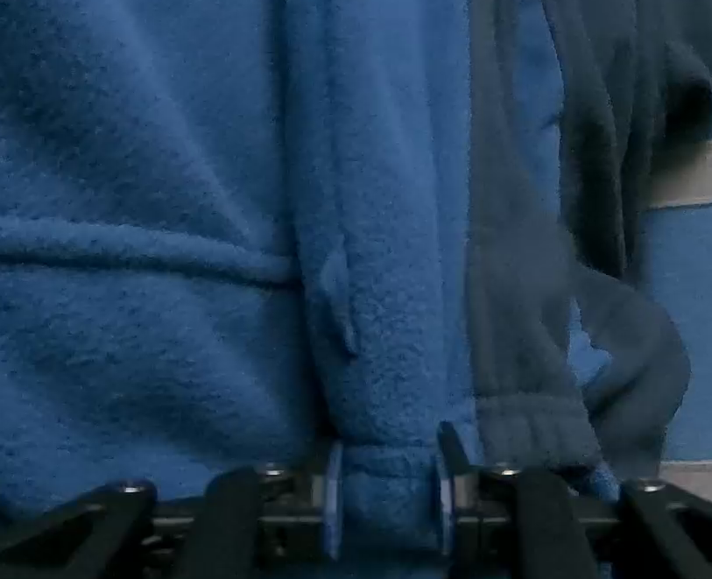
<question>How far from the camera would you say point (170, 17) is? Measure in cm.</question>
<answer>around 13.3 centimetres</answer>
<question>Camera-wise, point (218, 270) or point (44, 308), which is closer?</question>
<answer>point (44, 308)</answer>
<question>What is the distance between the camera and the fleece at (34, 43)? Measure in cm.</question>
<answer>around 10.2 centimetres</answer>
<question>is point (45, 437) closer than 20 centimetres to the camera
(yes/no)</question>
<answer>yes</answer>
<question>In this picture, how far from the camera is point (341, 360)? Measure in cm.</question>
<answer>around 13.5 centimetres</answer>
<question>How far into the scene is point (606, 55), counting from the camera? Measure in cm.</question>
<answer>around 31.0 centimetres</answer>
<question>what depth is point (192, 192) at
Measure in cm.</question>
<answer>around 13.2 centimetres</answer>
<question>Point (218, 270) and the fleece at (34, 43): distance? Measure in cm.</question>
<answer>around 6.1 centimetres</answer>
